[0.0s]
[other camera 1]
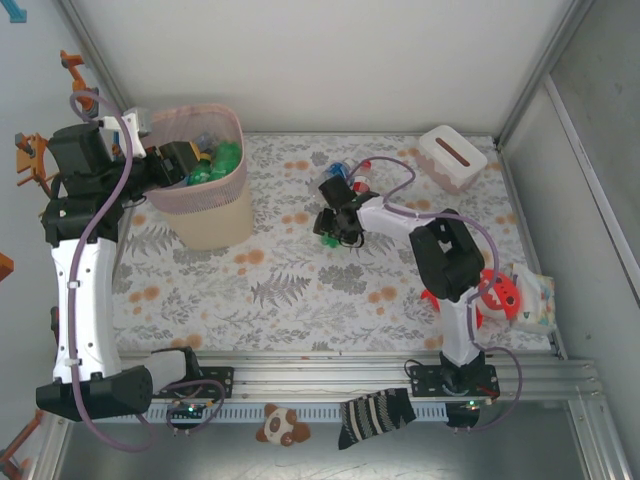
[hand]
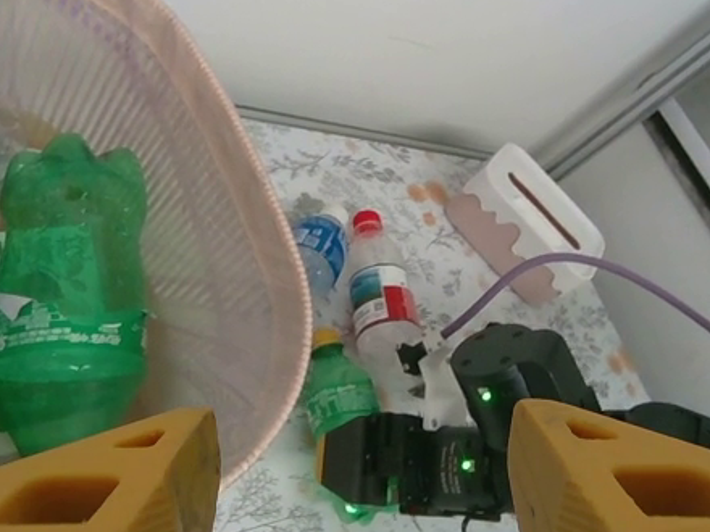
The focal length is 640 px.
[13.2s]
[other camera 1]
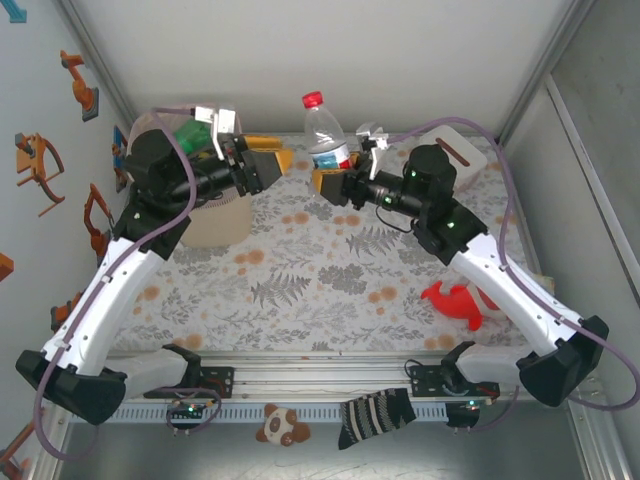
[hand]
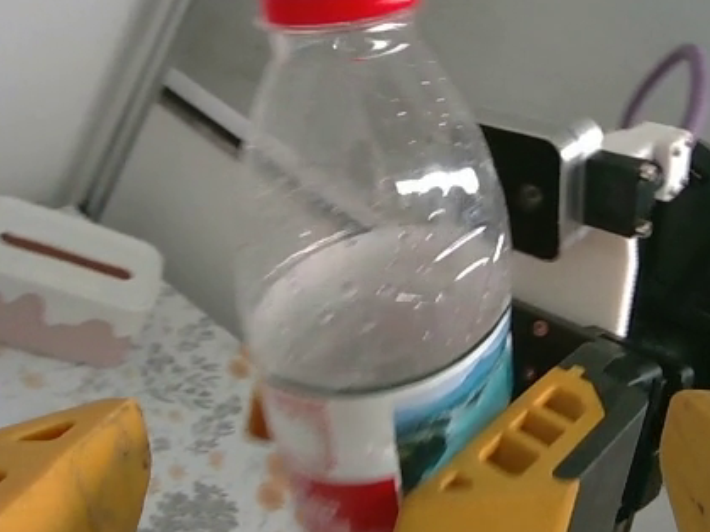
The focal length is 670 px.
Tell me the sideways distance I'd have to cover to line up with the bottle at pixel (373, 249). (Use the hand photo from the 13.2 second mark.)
Left 0.6 centimetres.
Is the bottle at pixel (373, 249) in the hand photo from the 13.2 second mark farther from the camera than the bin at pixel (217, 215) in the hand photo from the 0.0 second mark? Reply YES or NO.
NO.
